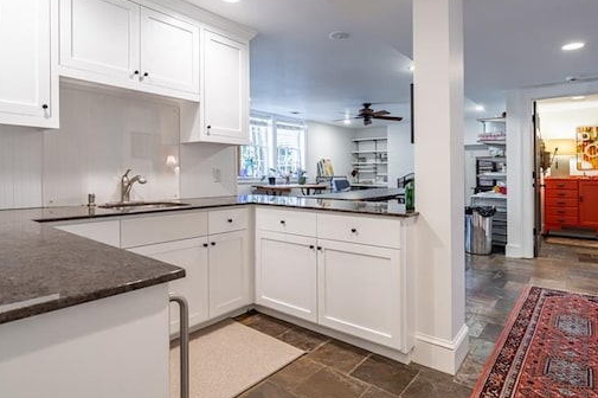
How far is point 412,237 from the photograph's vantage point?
2.10 m

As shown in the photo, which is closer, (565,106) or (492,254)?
(492,254)

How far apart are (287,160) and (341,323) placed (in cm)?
634

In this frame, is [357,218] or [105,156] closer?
[357,218]

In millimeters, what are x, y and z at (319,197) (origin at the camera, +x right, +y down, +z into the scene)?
(209, -23, 3660)

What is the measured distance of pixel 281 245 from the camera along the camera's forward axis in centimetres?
265

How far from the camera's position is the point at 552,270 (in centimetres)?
404

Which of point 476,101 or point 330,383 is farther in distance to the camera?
point 476,101

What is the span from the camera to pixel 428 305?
2.10 m

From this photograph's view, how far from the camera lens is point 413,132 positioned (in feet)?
7.02

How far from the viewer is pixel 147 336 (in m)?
0.82

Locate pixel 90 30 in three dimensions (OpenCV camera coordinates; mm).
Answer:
(-1259, -1025, 2199)

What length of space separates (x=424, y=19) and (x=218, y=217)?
6.10 feet

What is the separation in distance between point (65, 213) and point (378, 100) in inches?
212

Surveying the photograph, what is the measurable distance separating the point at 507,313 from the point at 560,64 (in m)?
2.64

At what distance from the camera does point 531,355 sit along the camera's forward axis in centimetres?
219

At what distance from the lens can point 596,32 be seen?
2.73 m

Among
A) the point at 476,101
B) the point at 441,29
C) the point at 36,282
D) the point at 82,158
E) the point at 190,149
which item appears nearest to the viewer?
the point at 36,282

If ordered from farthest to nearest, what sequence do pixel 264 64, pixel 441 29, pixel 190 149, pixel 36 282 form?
pixel 264 64
pixel 190 149
pixel 441 29
pixel 36 282

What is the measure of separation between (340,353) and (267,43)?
2.80m

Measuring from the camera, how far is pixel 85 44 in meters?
2.19

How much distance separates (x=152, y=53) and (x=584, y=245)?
20.6 ft

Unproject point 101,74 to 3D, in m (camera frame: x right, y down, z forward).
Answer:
(-1.22, -0.78, 2.27)
